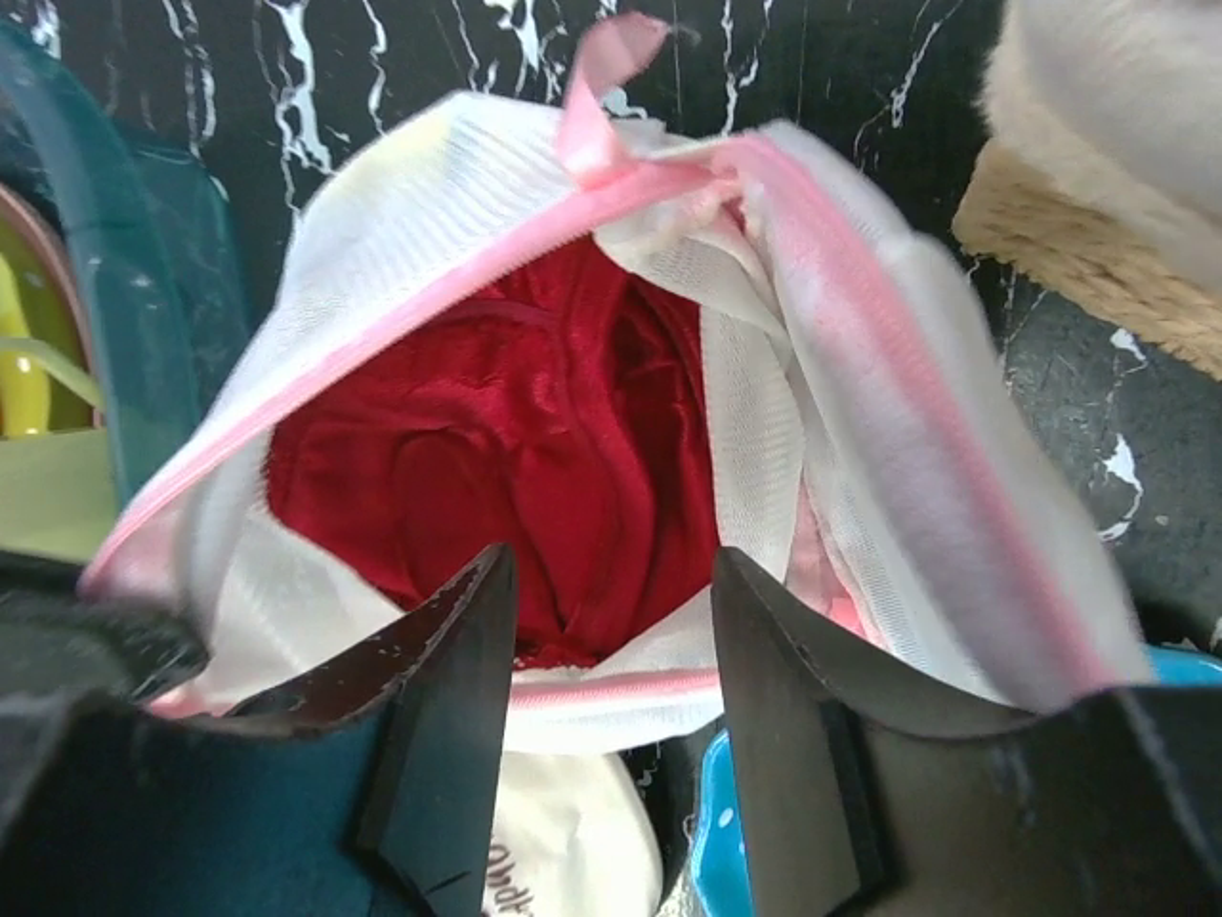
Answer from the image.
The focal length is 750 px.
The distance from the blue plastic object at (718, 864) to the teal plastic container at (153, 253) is 28.0 centimetres.
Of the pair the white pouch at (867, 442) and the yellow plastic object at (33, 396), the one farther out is the yellow plastic object.
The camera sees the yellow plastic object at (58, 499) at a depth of 25.4 centimetres.
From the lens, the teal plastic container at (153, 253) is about 24.2 centimetres away.
